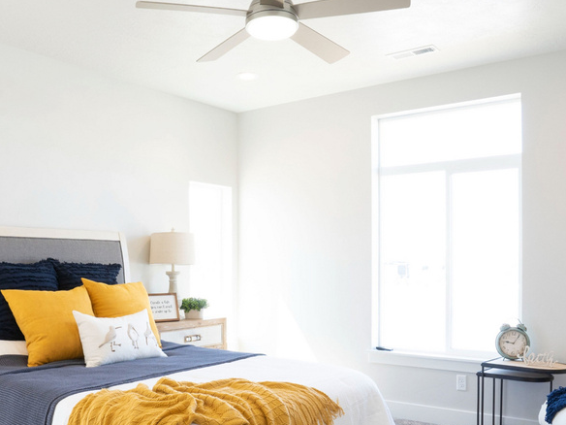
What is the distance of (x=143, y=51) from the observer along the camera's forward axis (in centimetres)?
421

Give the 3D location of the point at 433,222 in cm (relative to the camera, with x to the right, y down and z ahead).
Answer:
(120, 9, 485)

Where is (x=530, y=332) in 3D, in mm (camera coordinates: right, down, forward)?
(1744, 847, 4242)

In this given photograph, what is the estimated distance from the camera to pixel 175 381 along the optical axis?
2741 millimetres

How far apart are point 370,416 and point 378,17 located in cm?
227

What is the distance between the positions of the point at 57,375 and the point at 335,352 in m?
2.76

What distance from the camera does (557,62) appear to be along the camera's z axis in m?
4.25

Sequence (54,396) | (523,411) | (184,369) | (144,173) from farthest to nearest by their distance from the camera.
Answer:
(144,173), (523,411), (184,369), (54,396)

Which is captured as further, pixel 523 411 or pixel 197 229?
pixel 197 229

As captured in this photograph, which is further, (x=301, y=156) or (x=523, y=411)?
(x=301, y=156)

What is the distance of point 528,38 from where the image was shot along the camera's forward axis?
13.1 ft

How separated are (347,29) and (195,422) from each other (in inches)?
102

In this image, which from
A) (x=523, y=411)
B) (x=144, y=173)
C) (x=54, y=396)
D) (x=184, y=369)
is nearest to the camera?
(x=54, y=396)

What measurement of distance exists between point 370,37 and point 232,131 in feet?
7.31

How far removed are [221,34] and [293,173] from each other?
6.09 ft

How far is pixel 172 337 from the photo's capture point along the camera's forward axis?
456 cm

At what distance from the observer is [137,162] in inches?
196

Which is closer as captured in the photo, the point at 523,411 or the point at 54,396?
the point at 54,396

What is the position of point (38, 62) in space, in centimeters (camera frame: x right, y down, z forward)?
(-171, -104, 429)

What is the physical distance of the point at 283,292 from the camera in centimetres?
550

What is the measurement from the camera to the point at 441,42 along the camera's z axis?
407cm

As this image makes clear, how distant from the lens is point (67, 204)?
175 inches

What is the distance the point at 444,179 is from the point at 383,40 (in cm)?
132
